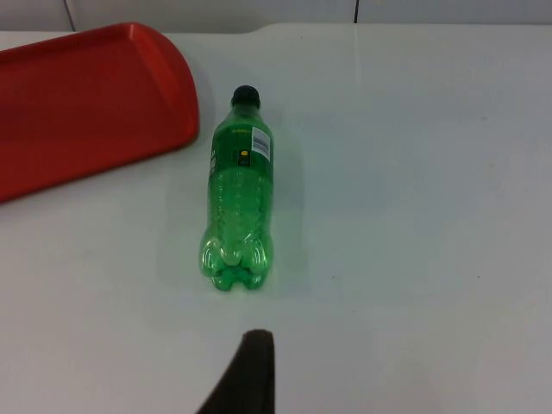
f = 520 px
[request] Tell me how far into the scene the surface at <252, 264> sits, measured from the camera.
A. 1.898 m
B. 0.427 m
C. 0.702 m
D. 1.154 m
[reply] B. 0.427 m
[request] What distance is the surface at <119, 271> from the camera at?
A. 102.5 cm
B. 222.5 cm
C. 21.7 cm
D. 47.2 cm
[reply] D. 47.2 cm
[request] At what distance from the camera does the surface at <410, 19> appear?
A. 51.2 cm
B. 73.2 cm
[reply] B. 73.2 cm
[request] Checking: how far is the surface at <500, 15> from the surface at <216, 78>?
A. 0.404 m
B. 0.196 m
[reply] A. 0.404 m
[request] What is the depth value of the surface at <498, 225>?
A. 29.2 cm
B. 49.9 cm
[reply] B. 49.9 cm
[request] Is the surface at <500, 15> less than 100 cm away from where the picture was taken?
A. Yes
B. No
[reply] A. Yes
